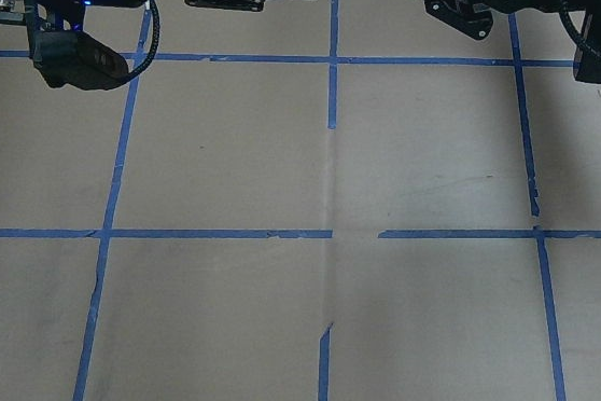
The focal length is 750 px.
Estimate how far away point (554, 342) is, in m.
0.803
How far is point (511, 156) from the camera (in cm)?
91.1
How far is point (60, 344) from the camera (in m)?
0.778
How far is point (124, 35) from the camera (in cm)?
97.6
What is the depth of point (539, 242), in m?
0.860
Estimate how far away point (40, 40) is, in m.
0.467
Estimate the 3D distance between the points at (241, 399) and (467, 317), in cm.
24.9
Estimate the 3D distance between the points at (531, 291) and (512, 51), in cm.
32.3
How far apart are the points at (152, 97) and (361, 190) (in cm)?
29.1
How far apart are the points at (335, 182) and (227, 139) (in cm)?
14.3
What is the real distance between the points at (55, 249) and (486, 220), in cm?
48.3
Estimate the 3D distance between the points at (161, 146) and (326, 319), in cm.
29.3
